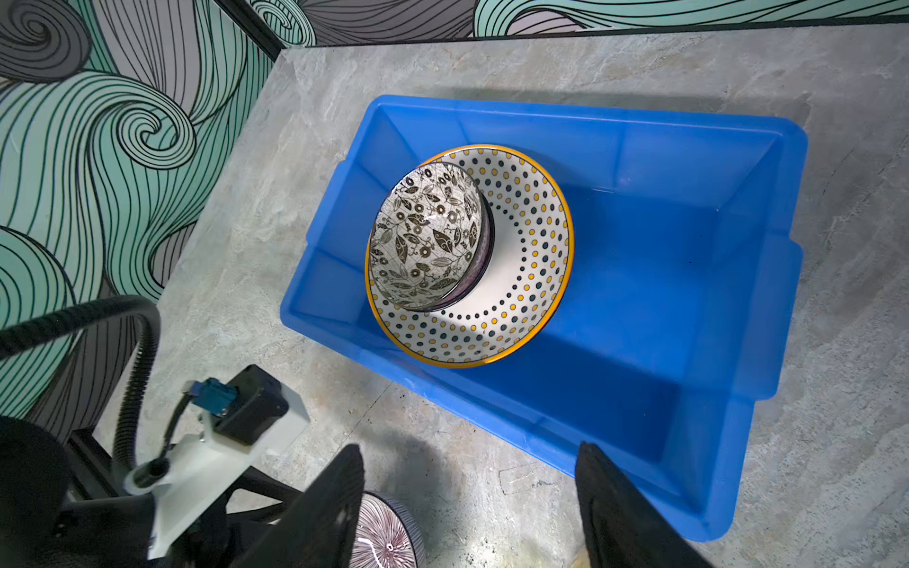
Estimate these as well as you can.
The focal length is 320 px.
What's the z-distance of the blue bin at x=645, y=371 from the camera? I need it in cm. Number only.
27.2

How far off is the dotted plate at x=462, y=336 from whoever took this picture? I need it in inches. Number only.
11.9

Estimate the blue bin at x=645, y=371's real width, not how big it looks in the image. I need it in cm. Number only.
23.8

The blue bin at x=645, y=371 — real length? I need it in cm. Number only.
37.2

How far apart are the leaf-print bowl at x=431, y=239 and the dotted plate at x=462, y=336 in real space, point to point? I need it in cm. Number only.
9.3

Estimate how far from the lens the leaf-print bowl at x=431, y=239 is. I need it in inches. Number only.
12.4

